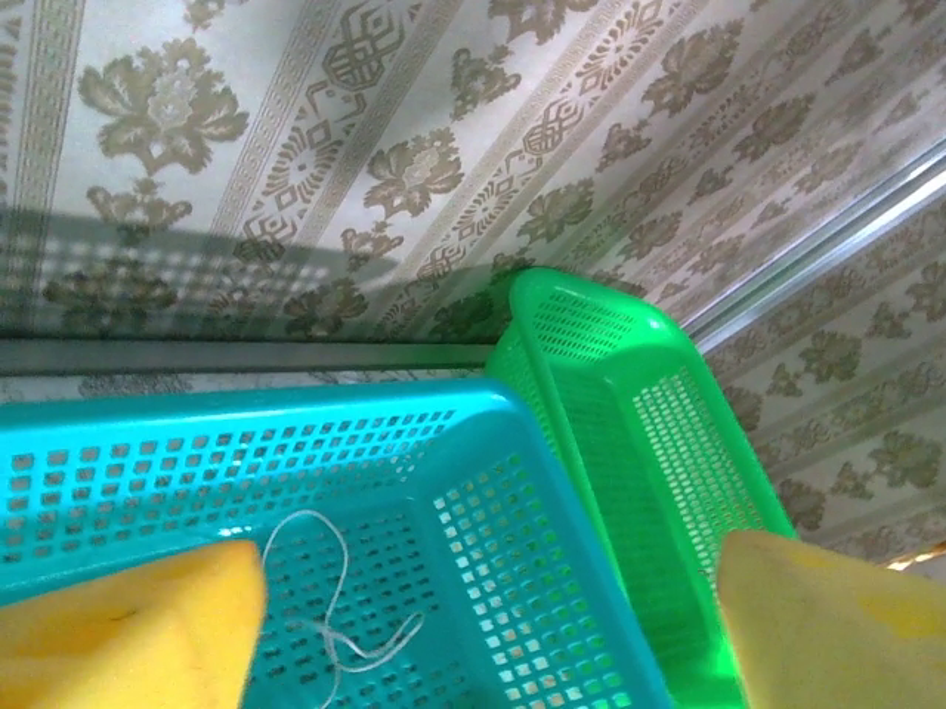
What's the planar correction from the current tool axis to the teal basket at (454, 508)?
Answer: It's 1.9cm left and 19.5cm down in the gripper's frame.
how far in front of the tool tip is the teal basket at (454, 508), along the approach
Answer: Around 24.0cm forward.
